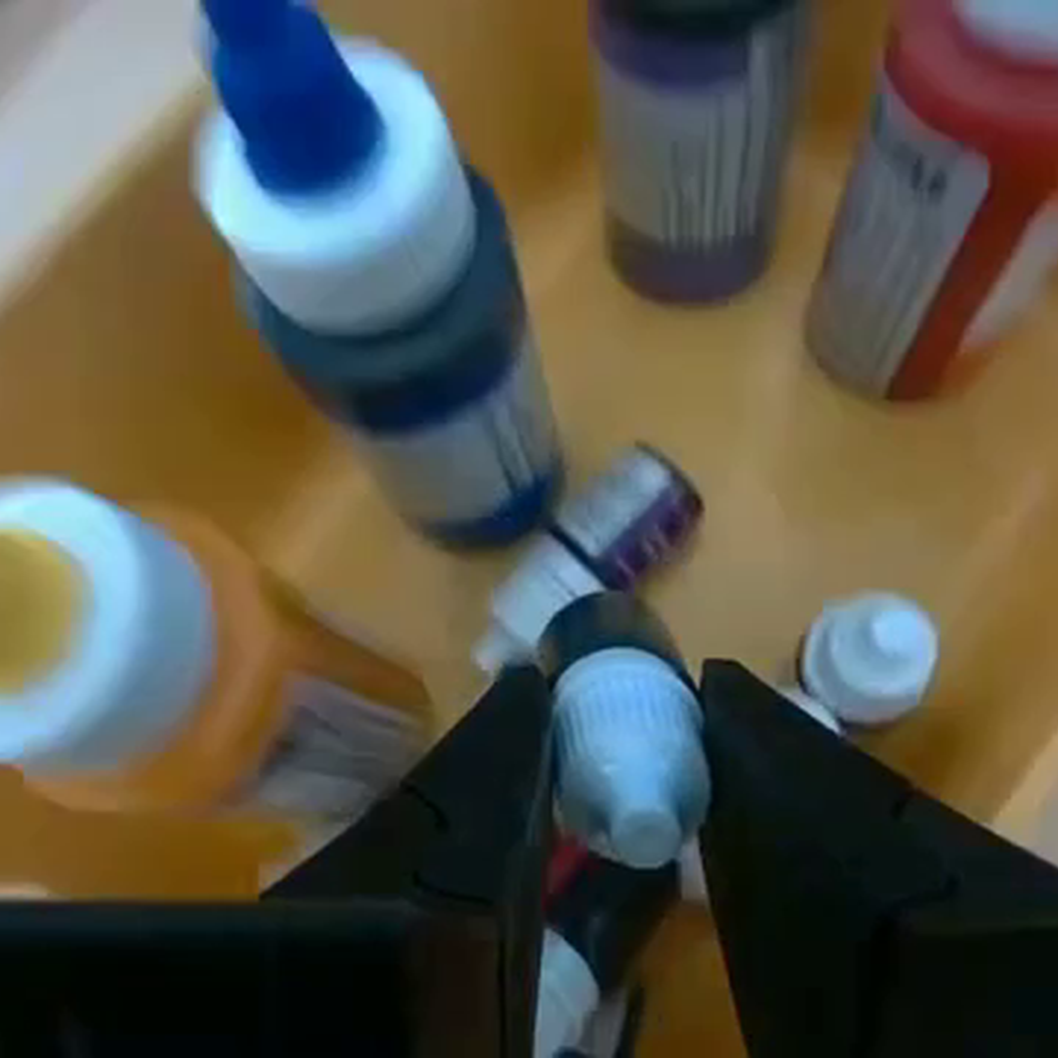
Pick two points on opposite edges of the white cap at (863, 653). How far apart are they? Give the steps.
Physical size ≈ 1.7 cm
Endpoints: (812, 628), (927, 685)
Size in pixels = √((927 − 812)² + (685 − 628)²) = 128 px
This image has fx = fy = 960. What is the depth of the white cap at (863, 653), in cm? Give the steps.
Distance = focal length × physical size / size in pixels = 960 × 1.7 / 128 = 12.8 cm
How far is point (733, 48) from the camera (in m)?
0.130
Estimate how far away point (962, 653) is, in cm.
16.5
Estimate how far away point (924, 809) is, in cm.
6.9
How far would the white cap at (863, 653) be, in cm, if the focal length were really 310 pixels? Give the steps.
Distance = focal length × physical size / size in pixels = 310 × 1.7 / 128 = 4.1 cm
